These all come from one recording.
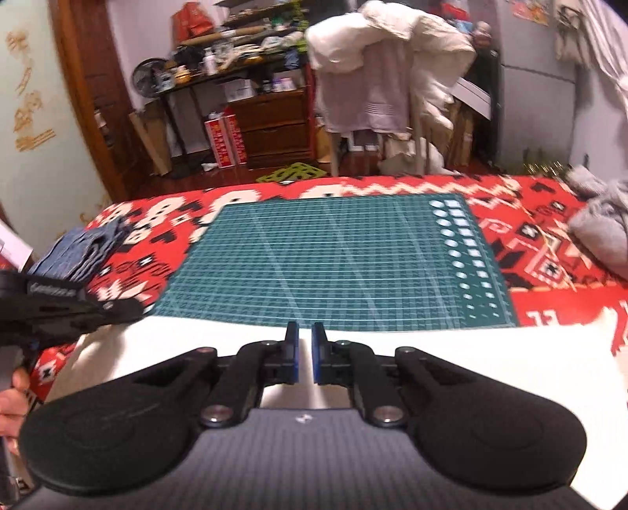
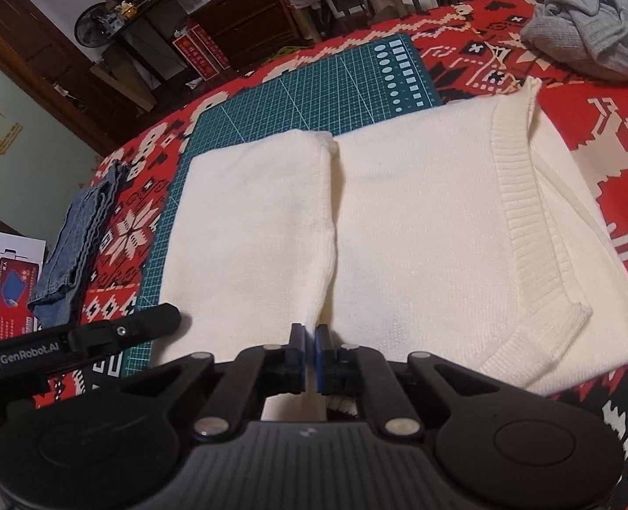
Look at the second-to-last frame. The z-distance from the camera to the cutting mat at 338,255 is 28.8 centimetres.
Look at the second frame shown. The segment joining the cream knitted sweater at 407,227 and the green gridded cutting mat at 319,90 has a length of 22.1 centimetres.
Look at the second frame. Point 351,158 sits 23.3 centimetres from the camera.
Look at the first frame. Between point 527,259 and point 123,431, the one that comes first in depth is point 123,431.
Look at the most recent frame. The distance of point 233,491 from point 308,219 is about 18.0 centimetres.
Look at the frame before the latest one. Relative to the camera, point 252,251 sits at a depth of 31.9 centimetres.
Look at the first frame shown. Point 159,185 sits 222.6 centimetres from the camera.
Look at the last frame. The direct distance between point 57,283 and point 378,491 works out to 50.5 centimetres.
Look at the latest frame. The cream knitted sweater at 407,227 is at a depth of 18.7 centimetres.
